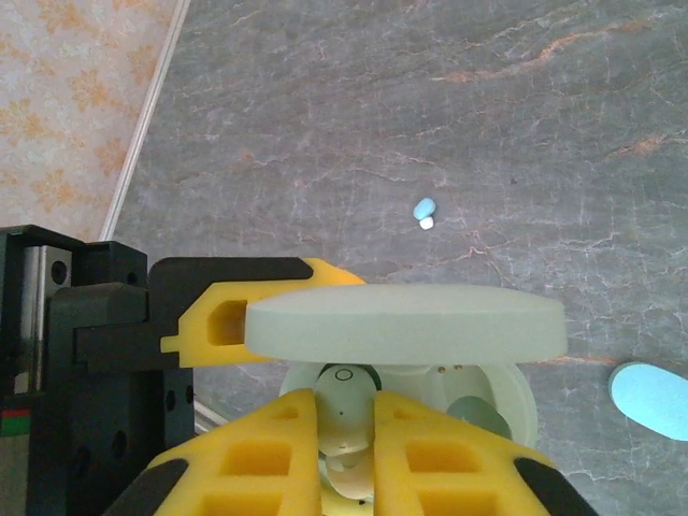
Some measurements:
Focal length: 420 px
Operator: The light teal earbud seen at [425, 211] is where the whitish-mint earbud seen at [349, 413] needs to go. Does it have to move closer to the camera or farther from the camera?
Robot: farther
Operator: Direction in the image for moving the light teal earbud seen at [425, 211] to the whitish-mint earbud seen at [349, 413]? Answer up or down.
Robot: down
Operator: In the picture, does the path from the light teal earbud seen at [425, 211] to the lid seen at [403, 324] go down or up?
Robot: down
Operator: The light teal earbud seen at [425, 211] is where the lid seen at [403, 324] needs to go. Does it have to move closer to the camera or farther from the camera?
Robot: farther
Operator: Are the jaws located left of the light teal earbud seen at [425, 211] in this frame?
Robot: yes
